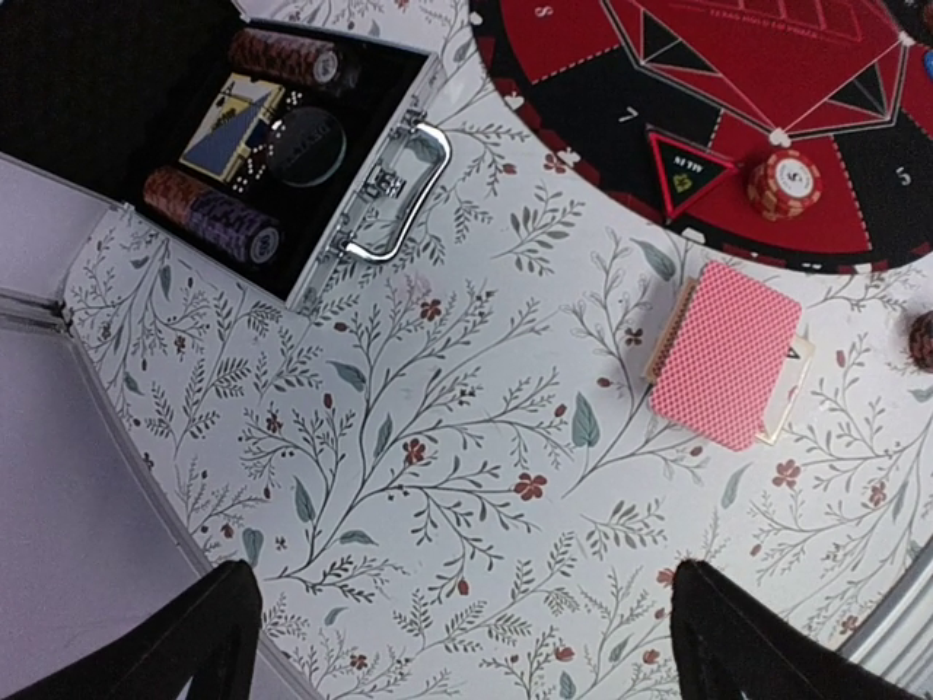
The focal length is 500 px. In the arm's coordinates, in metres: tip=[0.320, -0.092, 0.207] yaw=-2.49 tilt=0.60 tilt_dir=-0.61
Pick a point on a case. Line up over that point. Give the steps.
Case: at (111, 83)
Spot straight below the gripper: (532, 470)
Offset right in the picture ≈ -0.288 m
Offset up in the picture ≈ 0.266 m
Picture right, in the arm's axes = (cos(yaw), sin(yaw)) = (cos(-2.49), sin(-2.49)) = (-0.795, -0.606)
Picture up, in the arm's axes = (-sin(yaw), cos(yaw)) = (0.606, -0.795)
Move = offset right × picture right + offset up × picture up = -0.288 × (-0.795, -0.606) + 0.266 × (0.606, -0.795) = (0.390, -0.037) m
Target = tip + move = (0.320, -0.092) + (0.390, -0.037) = (0.710, -0.129) m
Distance to move = √(0.390² + (-0.037)²) = 0.392 m
Already lined up (within 0.02 m)? 0.392 ≥ 0.02, so no
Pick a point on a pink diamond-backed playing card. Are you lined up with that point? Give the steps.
Pink diamond-backed playing card: at (717, 379)
Spot straight below the gripper: (532, 470)
Offset right in the picture ≈ 0.104 m
Offset up in the picture ≈ 0.050 m
Picture right, in the arm's axes = (cos(yaw), sin(yaw)) = (cos(-2.49), sin(-2.49)) = (-0.795, -0.606)
Picture up, in the arm's axes = (-sin(yaw), cos(yaw)) = (0.606, -0.795)
Move = offset right × picture right + offset up × picture up = 0.104 × (-0.795, -0.606) + 0.050 × (0.606, -0.795) = (-0.052, -0.103) m
Target = tip + move = (0.320, -0.092) + (-0.052, -0.103) = (0.268, -0.195) m
Distance to move = √((-0.052)² + (-0.103)²) = 0.115 m
Lined up (within 0.02 m)? 0.115 ≥ 0.02, so no
